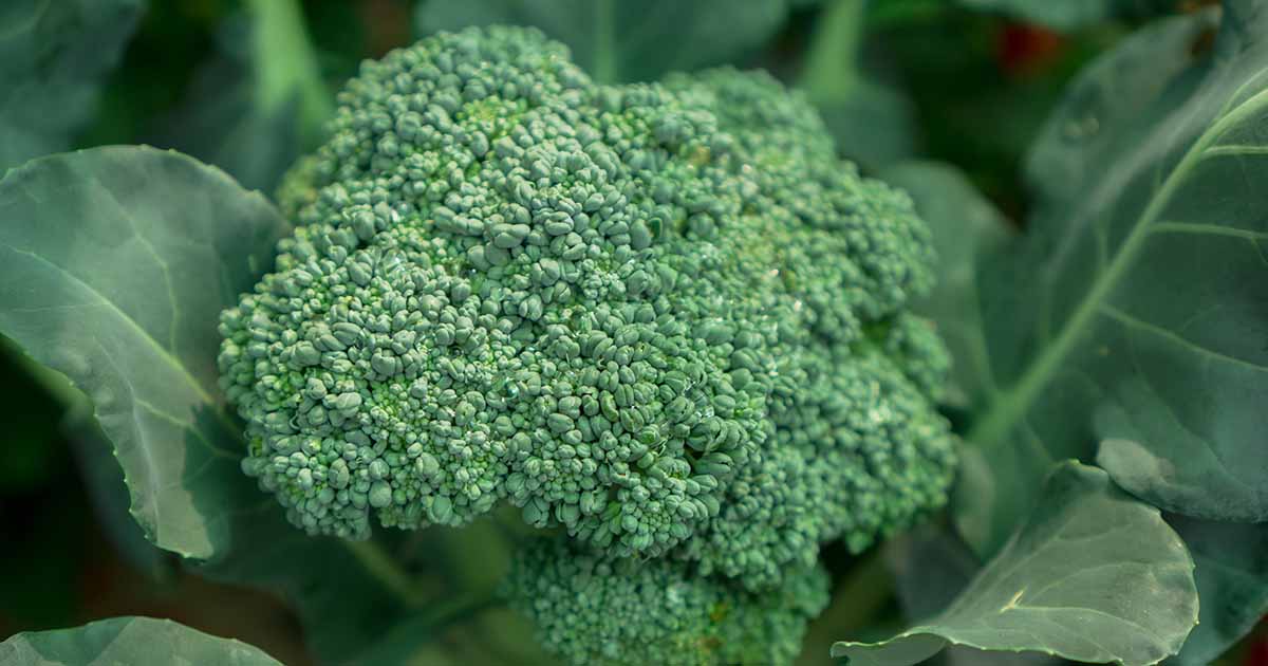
What depth would a depth sensor at the camera report for the broccoli crown at (590, 316)?
Answer: Its depth is about 27.2 centimetres.
